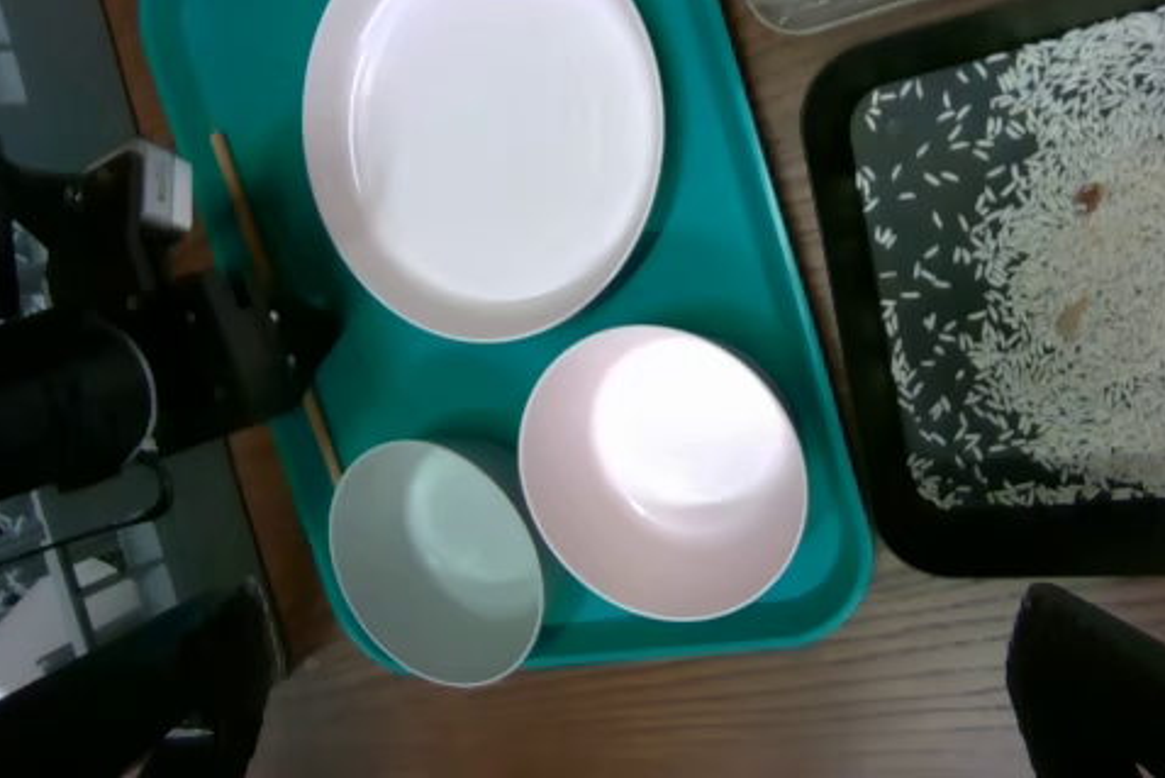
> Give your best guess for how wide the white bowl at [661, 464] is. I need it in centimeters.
Roughly 12.7 cm
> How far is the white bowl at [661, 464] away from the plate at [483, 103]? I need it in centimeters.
Roughly 18.0 cm
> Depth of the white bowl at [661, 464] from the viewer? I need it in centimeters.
Roughly 35.1 cm
